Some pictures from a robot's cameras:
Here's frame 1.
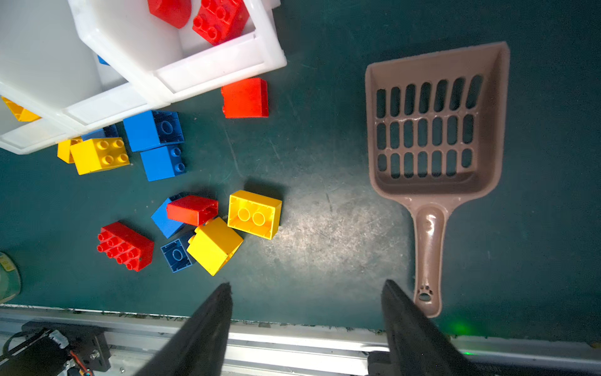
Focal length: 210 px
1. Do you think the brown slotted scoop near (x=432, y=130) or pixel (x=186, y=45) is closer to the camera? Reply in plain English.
When the brown slotted scoop near (x=432, y=130) and pixel (x=186, y=45) are compared by distance to the camera, the closer is the brown slotted scoop near (x=432, y=130).
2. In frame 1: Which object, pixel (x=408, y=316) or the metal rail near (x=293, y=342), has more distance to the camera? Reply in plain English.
Depth comparison of pixel (x=408, y=316) and the metal rail near (x=293, y=342): the farther is the metal rail near (x=293, y=342).
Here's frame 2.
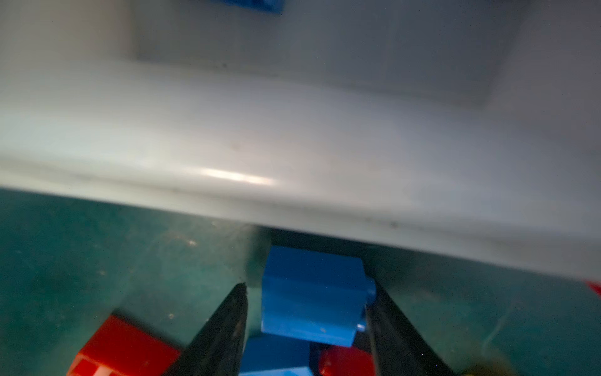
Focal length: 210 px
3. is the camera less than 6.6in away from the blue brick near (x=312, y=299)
yep
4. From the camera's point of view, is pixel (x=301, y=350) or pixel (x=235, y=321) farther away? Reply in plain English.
Of pixel (x=235, y=321) and pixel (x=301, y=350), the one farther from the camera is pixel (x=301, y=350).
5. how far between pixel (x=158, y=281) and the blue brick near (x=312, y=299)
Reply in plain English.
Between pixel (x=158, y=281) and the blue brick near (x=312, y=299), the distance is 3.3in.
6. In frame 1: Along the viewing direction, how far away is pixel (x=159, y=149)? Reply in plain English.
The distance between the camera and pixel (x=159, y=149) comes out to 9.0in.
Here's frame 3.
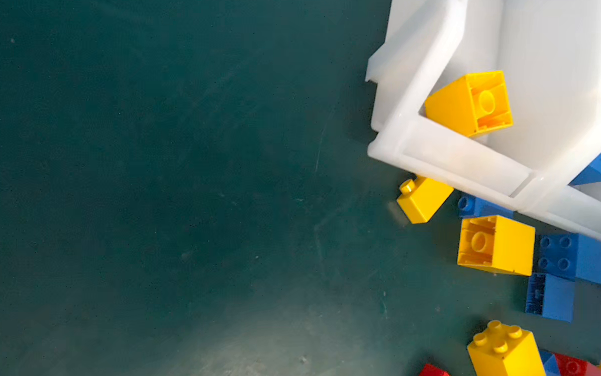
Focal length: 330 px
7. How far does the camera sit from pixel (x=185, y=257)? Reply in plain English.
Pixel (x=185, y=257) has a depth from the camera of 6.6in.
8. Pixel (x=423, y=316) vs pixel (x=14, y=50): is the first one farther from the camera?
yep
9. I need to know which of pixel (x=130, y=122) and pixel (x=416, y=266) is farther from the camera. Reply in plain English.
Checking pixel (x=130, y=122) against pixel (x=416, y=266), the farther from the camera turns out to be pixel (x=416, y=266).
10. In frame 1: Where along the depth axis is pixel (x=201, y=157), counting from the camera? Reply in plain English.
Along the camera's viewing axis, pixel (x=201, y=157) is 9.3in out.
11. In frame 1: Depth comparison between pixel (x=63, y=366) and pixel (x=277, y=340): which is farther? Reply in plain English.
Comparing pixel (x=277, y=340) and pixel (x=63, y=366), the more distant object is pixel (x=63, y=366).
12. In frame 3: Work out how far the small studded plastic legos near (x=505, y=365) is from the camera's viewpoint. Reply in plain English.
As far as I can tell, the small studded plastic legos near (x=505, y=365) is 7.2in from the camera.
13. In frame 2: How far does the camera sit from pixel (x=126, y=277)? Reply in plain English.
The distance from the camera to pixel (x=126, y=277) is 4.3in.
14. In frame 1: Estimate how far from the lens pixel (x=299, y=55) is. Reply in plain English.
Measured from the camera, pixel (x=299, y=55) is 7.5in away.
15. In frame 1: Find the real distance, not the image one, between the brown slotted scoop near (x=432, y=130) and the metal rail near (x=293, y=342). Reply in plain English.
A string stretched from the brown slotted scoop near (x=432, y=130) to the metal rail near (x=293, y=342) would measure 10.0in.
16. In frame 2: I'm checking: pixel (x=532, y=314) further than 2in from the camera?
yep
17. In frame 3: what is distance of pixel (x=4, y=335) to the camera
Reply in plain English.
The distance from the camera to pixel (x=4, y=335) is 5.8in.
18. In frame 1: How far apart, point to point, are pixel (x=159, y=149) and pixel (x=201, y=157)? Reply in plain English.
A straight line from pixel (x=159, y=149) to pixel (x=201, y=157) would be 1.8in long.
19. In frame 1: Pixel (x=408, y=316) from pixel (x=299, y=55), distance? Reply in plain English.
From pixel (x=408, y=316) to pixel (x=299, y=55) it is 7.5in.
